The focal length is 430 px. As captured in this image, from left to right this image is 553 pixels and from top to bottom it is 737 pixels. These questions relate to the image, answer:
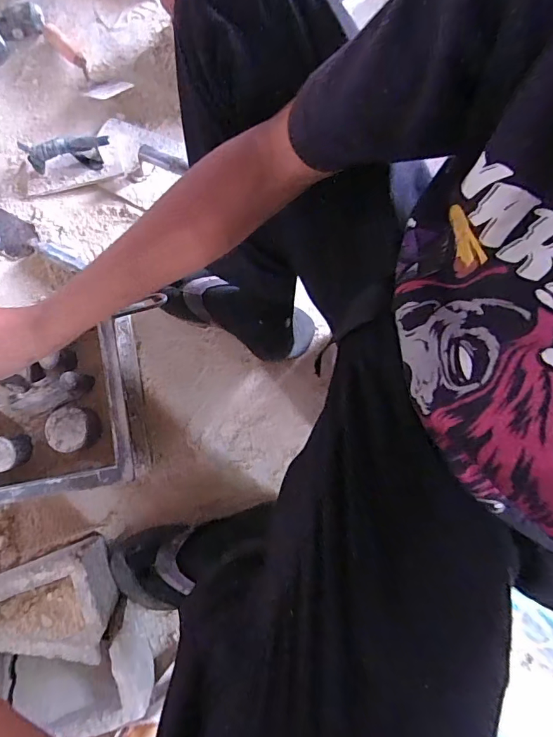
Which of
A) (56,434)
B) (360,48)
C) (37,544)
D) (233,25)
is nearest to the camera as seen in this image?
(360,48)

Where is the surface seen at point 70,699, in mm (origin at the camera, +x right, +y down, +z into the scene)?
(-271, 416, 538)

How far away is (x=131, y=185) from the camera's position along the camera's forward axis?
0.687m

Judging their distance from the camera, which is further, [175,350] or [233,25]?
[175,350]

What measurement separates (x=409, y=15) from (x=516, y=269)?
0.153 m

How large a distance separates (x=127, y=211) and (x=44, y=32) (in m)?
0.414

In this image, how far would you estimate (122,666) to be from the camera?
0.533 meters

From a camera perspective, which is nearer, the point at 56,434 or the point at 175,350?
the point at 56,434

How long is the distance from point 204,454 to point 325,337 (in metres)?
0.266

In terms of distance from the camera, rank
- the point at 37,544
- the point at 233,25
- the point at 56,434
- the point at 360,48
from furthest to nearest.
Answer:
the point at 37,544 > the point at 56,434 > the point at 233,25 > the point at 360,48

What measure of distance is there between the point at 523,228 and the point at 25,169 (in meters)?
0.759

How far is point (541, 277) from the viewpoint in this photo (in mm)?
272

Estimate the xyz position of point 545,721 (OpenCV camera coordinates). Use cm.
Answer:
(32.4, 45.2, 70.1)

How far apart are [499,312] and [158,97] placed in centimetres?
72.4

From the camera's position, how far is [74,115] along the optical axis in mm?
693

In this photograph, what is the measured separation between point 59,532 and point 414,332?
59.3 centimetres

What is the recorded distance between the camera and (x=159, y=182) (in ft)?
2.281

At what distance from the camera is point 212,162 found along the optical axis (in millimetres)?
346

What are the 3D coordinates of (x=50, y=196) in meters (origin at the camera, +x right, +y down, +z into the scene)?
(-0.405, -0.304, 0.656)

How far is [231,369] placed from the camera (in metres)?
0.693

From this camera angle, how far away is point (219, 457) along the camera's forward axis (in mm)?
674

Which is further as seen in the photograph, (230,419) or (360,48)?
(230,419)

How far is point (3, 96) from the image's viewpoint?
2.246ft
